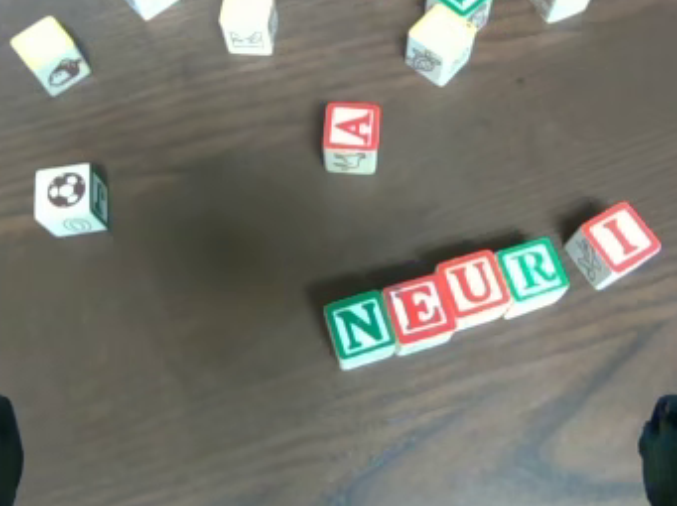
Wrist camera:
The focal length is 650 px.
After flipping this image so left swaps with right, is the block at (612,245) on the left or right?
a) left b) right
a) left
If the robot was trying to centre the block at (612,245), did its aim overshoot to the left?
a) yes b) no
a) yes
